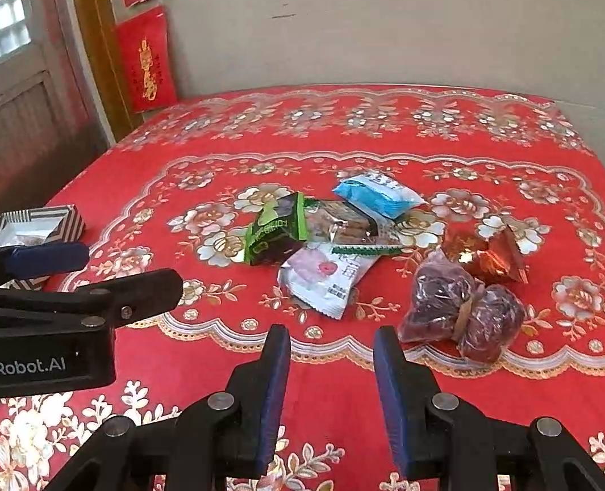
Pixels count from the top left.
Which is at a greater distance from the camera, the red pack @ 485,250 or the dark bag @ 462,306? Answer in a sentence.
Of the pair the red pack @ 485,250 and the dark bag @ 462,306, the one farther out is the red pack.
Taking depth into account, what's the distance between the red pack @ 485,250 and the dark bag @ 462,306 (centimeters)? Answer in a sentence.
The actual distance between the red pack @ 485,250 and the dark bag @ 462,306 is close to 5.7 centimeters.
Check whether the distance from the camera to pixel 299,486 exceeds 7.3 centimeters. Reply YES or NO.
YES
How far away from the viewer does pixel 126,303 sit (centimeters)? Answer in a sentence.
Seen from the camera, pixel 126,303 lies at a depth of 12.0 centimeters.
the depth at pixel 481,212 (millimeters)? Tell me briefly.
The distance between the lens and pixel 481,212 is 299 millimeters.
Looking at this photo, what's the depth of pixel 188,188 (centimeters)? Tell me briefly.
Pixel 188,188 appears at a camera distance of 41.5 centimeters.
